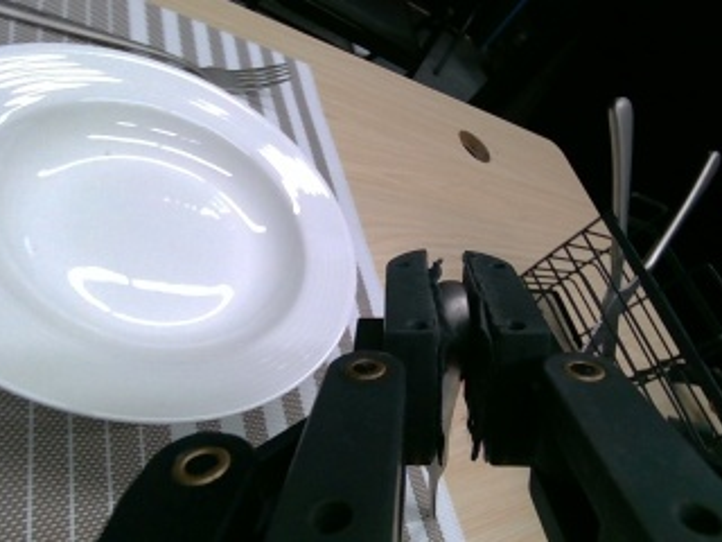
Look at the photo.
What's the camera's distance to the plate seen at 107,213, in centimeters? 26.3
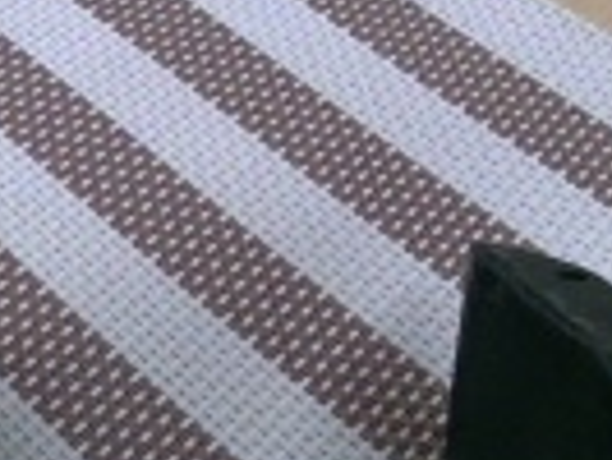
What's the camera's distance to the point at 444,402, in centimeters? 11.3
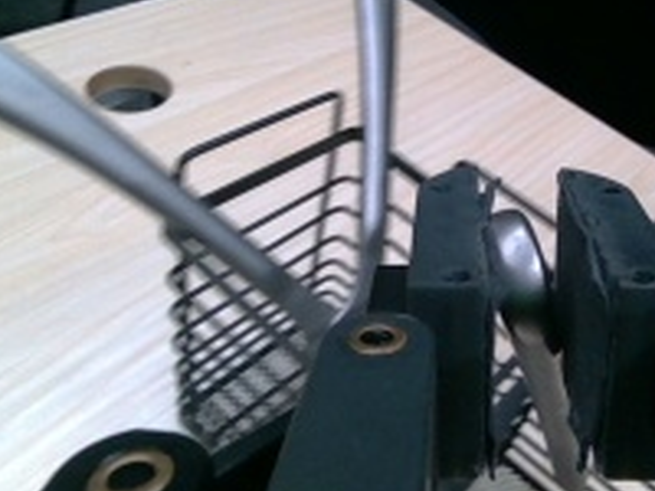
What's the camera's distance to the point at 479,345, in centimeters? 7.8
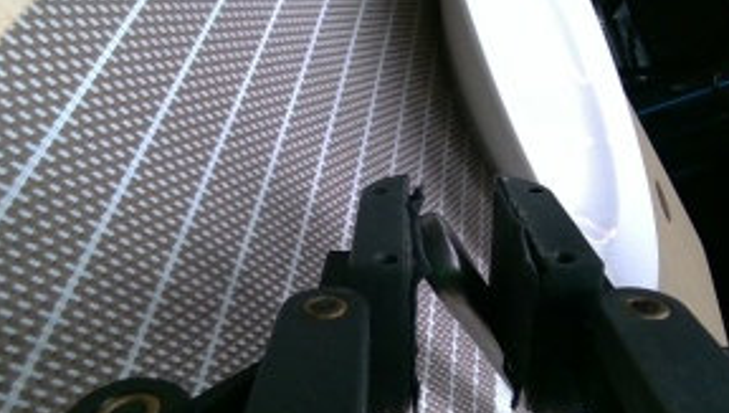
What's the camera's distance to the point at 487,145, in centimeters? 18.4
